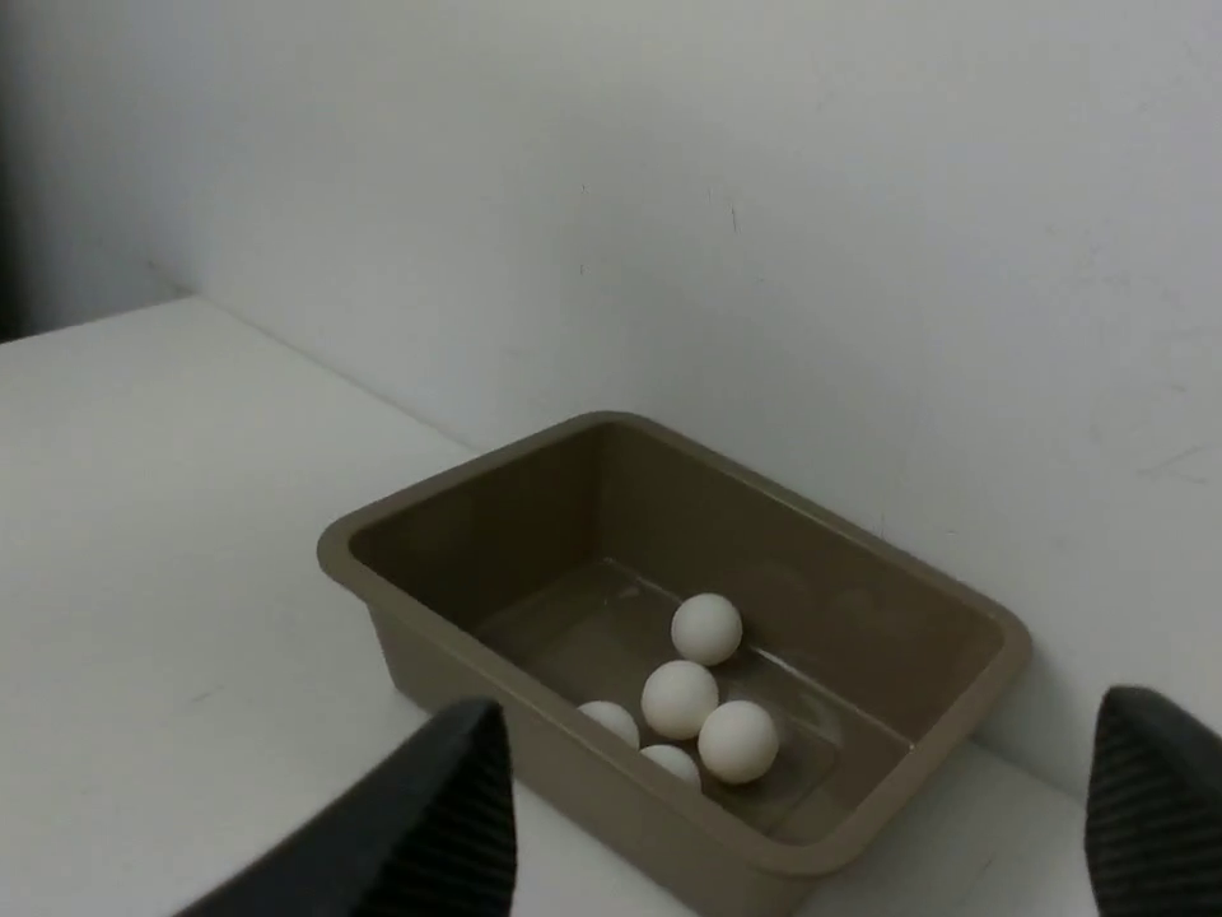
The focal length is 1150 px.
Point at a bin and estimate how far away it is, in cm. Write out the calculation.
Location: (821, 587)
Endpoints: (534, 787), (765, 479)
Size in the image = √((765 - 534)² + (787 - 479)²) = 385 px
True size ≈ 21.5 cm
Distance = focal length · true size / size in the image = 1150 · 21.5 / 385 = 64.2 cm
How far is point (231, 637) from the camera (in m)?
0.639
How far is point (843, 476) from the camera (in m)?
0.657
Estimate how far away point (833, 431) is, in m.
0.652
